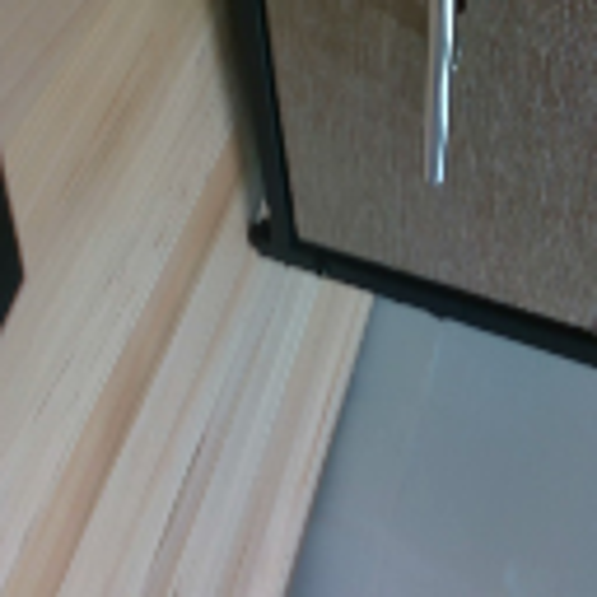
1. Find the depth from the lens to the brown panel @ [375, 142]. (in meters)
Around 0.341 m.
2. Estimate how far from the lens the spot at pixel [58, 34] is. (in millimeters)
The spot at pixel [58, 34] sits about 242 mm away.
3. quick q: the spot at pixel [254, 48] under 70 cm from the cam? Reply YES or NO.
YES
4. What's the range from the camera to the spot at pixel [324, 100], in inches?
About 13.4 in.
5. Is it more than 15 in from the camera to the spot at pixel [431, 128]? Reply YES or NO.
NO
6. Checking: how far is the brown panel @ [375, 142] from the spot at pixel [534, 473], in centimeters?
Just about 49.5 cm.
